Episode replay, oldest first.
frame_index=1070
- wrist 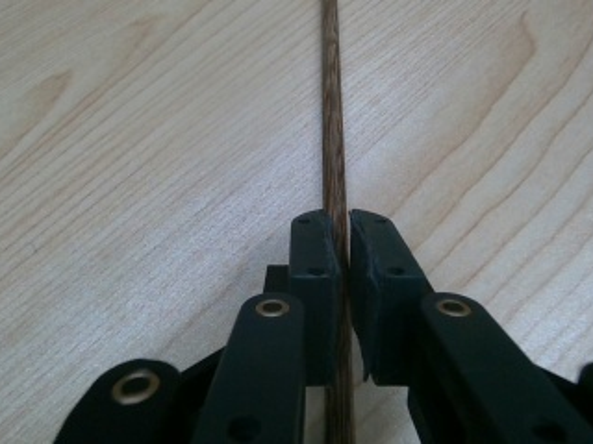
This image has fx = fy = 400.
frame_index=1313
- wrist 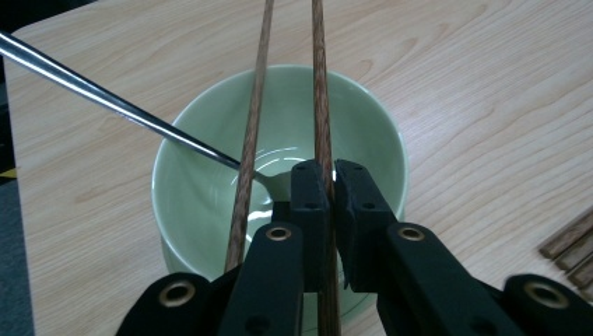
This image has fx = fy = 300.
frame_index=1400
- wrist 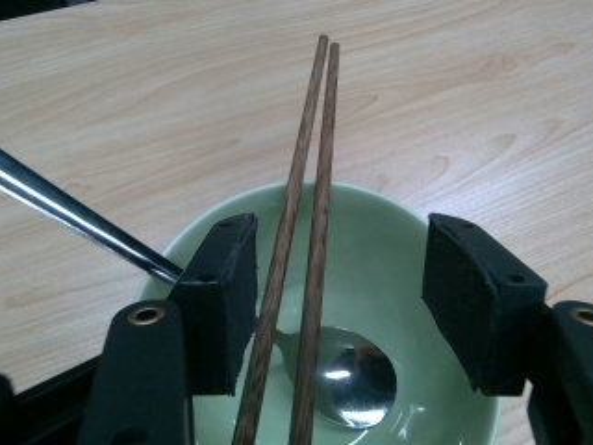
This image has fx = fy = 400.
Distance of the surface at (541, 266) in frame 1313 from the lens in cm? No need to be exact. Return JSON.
{"answer_cm": 18}
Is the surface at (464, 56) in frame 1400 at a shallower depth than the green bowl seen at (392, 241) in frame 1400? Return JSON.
{"answer": false}
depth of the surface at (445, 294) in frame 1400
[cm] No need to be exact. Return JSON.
{"answer_cm": 9}
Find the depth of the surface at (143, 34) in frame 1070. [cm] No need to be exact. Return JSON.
{"answer_cm": 14}
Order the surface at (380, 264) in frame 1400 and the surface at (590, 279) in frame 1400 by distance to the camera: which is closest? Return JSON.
{"answer": "surface at (380, 264) in frame 1400"}
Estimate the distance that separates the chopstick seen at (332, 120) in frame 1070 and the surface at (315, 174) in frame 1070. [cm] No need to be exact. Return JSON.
{"answer_cm": 2}
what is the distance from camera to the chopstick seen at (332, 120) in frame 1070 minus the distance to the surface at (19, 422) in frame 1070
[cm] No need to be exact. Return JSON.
{"answer_cm": 3}
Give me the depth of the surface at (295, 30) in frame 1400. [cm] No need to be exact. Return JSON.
{"answer_cm": 30}
